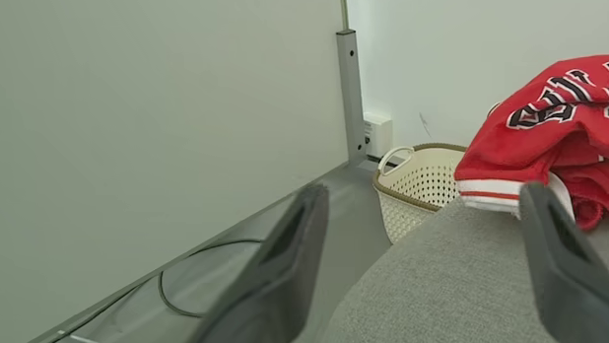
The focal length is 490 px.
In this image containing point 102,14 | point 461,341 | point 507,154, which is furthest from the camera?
point 102,14

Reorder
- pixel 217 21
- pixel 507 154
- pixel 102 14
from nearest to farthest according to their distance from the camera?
pixel 507 154, pixel 102 14, pixel 217 21

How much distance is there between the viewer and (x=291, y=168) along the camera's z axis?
935 millimetres

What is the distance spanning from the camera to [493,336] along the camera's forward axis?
27.4cm

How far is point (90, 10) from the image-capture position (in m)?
0.650

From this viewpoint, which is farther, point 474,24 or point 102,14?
point 474,24

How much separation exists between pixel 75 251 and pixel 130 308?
0.156 m

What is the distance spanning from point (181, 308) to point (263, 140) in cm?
29.8

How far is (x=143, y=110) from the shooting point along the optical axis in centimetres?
73.0

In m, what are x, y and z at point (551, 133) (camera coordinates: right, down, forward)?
(0.156, -0.024, 0.286)

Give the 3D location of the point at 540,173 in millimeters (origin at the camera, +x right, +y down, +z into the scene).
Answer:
(152, 2, 293)

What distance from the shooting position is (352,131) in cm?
101.3

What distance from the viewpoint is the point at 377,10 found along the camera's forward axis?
36.81 inches

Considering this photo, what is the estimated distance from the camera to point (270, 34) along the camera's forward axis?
0.826m

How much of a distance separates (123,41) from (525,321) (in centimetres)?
60.7

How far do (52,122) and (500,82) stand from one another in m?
0.648

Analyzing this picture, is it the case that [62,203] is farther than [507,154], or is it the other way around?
[62,203]

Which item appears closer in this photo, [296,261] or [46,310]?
[296,261]

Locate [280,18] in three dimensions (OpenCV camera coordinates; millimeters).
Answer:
(-41, -257, 828)

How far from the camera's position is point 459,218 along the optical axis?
15.20 inches

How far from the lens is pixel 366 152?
1.045m

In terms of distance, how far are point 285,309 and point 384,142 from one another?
37.06 inches

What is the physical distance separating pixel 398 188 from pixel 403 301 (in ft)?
1.977
